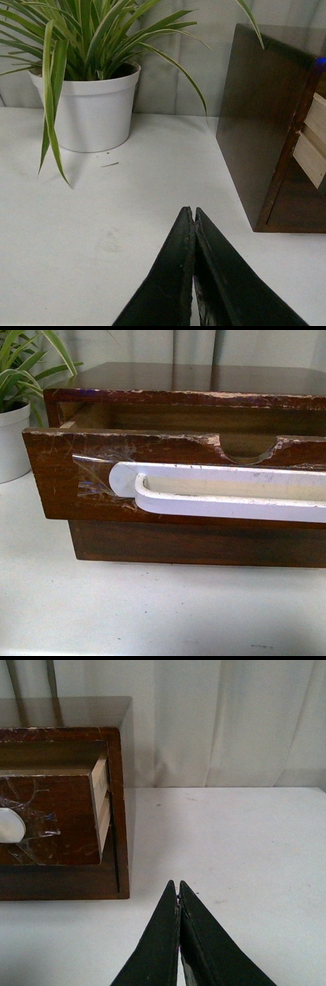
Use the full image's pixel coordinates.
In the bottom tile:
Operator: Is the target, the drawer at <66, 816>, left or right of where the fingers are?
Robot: left
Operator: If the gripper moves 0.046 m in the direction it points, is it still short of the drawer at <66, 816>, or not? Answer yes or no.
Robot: yes
